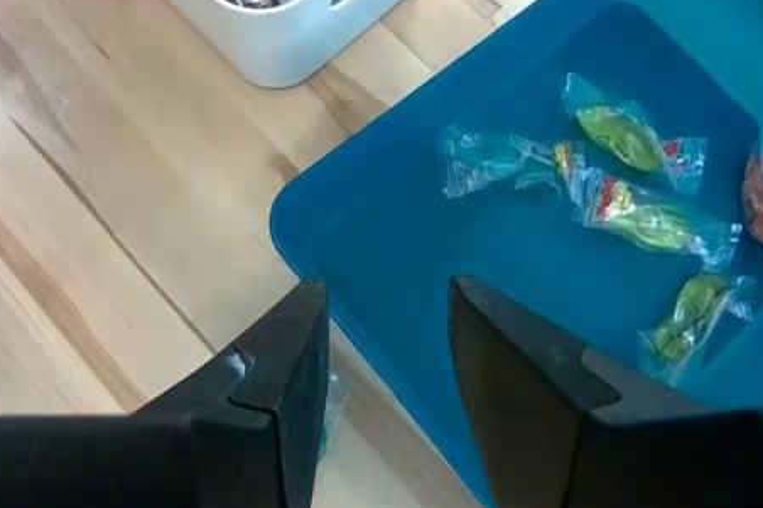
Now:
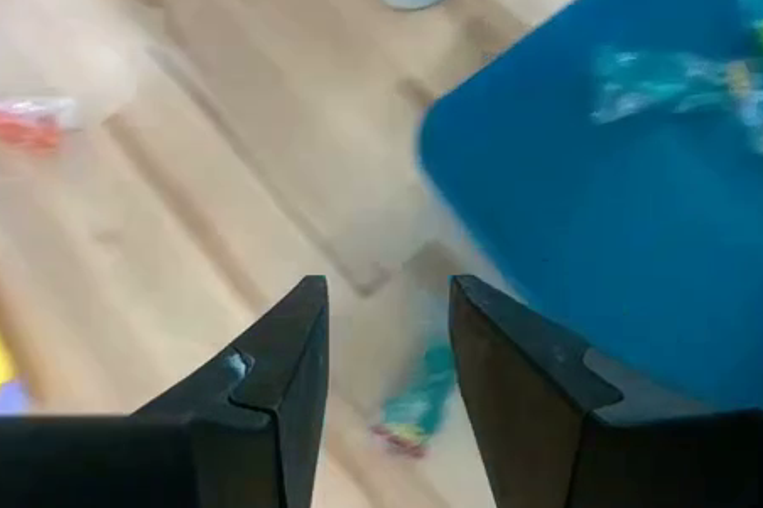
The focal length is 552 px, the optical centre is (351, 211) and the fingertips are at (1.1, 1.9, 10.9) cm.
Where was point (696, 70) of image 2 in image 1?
[528, 151]
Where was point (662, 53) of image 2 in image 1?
[499, 135]
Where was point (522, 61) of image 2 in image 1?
[376, 139]
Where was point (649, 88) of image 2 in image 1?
[489, 166]
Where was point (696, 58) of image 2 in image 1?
[527, 140]
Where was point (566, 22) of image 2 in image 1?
[415, 105]
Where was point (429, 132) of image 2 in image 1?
[287, 205]
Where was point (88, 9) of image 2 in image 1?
out of view
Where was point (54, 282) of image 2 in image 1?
out of view
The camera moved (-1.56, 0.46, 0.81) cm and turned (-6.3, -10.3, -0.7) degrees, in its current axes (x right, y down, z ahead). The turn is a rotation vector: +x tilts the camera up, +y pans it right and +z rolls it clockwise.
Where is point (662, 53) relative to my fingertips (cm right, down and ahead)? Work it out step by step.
Same point in image 1: (499, 135)
Lens distortion: small
Without the rotation = (499, 135) rotated by (6.3, 10.3, 0.7) degrees = (618, 67)
Disparity in x = 618 − 662 = -44 px
Pixels from centre = 618 − 351 = 267 px
Depth = (focal length × move right − pixels from centre × move ahead) / disparity = (552 × (-1.56) − 267 × 0.81) / (-44) = (-861.12 − 216.27) / (-44) = -1077.39 / (-44) = 24.5 cm
Right of the camera ≈ 14.0 cm
Down from the camera ≈ -7.1 cm
Offset = (right, down, depth) − fingertips = (14.0, -7.1, 24.5) − (1.1, 1.9, 10.9) = (12.9, -9.0, 13.6) cm
Would closing now pinch that exact spot? no
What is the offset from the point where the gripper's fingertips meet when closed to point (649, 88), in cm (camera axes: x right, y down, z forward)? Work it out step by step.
Same point in image 1: (489, 166)
Lens distortion: small
Without the rotation = (489, 166) rotated by (6.3, 10.3, 0.7) degrees = (605, 101)
Disparity in x = 605 − 649 = -44 px
Pixels from centre = 605 − 351 = 254 px
Depth = (focal length × move right − pixels from centre × move ahead) / disparity = (552 × (-1.56) − 254 × 0.81) / (-44) = (-861.12 − 205.74) / (-44) = -1066.86 / (-44) = 24.2 cm
Right of the camera ≈ 13.2 cm
Down from the camera ≈ -5.5 cm
Offset = (right, down, depth) − fingertips = (13.2, -5.5, 24.2) − (1.1, 1.9, 10.9) = (12.1, -7.4, 13.3) cm
Would closing now pinch that exact spot? no
